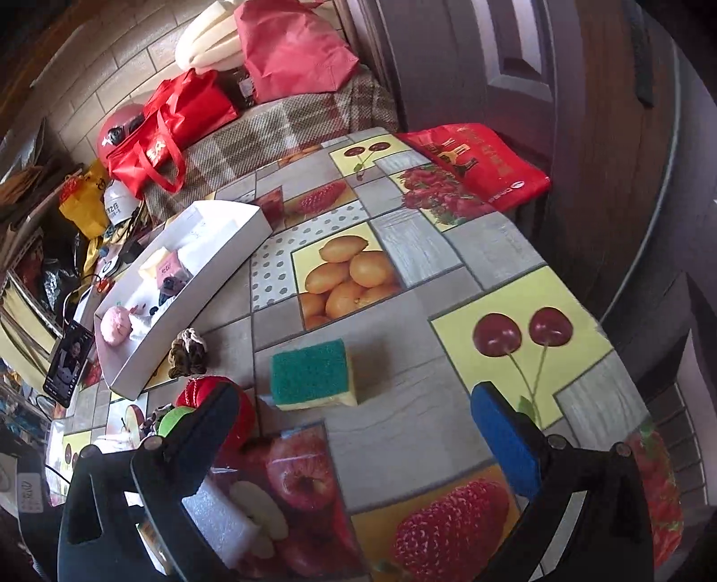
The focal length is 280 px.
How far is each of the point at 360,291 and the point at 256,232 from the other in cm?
17.1

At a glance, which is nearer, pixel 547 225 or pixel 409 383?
pixel 409 383

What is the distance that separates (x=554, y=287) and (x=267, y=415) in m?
0.262

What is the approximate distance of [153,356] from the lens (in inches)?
9.95

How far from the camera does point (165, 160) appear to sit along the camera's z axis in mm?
511

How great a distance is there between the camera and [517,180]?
0.443m

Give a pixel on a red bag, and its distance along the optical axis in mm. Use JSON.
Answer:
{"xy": [484, 166], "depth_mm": 495}

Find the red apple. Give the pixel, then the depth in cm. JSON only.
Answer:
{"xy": [244, 422], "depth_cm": 17.9}

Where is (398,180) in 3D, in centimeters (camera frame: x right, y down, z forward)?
(5.8, -16.5, 34.5)

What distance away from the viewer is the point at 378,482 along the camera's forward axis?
15.1 centimetres

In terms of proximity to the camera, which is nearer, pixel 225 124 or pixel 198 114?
pixel 198 114

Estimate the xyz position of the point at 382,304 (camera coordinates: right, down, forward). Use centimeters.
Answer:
(2.3, 0.1, 23.7)

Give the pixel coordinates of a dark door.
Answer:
[582, 90]

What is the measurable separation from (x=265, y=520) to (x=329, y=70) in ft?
2.371

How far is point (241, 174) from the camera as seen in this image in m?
0.625

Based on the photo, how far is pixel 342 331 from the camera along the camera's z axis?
23.3 cm

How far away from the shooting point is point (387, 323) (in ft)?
0.737

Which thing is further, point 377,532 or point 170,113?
point 170,113

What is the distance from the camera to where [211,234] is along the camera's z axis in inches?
11.90

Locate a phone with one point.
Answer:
(67, 358)

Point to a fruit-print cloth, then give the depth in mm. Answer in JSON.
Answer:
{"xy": [448, 269], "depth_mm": 236}

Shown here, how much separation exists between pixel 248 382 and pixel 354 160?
379mm

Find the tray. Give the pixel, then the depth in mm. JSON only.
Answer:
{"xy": [179, 296], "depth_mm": 262}
